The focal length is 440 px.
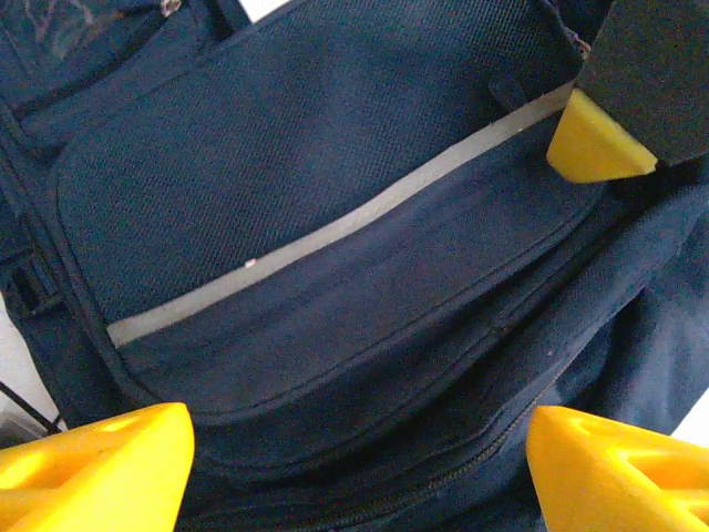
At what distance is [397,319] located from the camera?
0.551 ft

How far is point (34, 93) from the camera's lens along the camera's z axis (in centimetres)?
23.2

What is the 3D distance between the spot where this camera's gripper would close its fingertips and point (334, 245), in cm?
9.3

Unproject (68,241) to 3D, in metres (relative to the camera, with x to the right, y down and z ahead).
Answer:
(-0.129, -0.012, 0.197)

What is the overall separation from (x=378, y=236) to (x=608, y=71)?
9.2 cm

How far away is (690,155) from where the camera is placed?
0.117m

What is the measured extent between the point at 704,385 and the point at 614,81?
0.129 meters

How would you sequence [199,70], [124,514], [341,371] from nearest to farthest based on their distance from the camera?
[124,514]
[341,371]
[199,70]

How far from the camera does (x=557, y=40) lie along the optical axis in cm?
19.0

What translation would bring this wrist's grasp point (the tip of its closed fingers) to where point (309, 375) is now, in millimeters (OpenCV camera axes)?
(-18, 6, 73)

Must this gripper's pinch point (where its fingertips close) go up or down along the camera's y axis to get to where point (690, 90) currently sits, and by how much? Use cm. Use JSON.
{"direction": "up", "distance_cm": 7.8}

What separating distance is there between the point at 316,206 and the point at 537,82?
11.0 cm

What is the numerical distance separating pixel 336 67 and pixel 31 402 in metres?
0.242

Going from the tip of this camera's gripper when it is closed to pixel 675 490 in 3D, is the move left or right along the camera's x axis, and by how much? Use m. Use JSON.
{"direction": "right", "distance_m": 0.044}

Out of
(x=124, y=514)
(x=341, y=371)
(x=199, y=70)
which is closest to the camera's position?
(x=124, y=514)

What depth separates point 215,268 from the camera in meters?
0.180

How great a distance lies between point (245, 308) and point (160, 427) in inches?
3.83

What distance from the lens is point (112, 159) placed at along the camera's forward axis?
203 millimetres

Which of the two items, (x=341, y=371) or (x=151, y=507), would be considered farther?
(x=341, y=371)

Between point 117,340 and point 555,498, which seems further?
point 117,340

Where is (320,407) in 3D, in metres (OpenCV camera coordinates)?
(-0.012, 0.053, 0.167)

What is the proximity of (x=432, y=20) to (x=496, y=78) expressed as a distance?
38 mm

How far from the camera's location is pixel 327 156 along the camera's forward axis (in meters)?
0.186

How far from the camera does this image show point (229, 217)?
0.607 ft

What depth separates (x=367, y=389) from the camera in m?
0.167

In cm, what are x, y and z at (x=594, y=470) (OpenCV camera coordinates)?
(3.9, 3.2, 6.9)
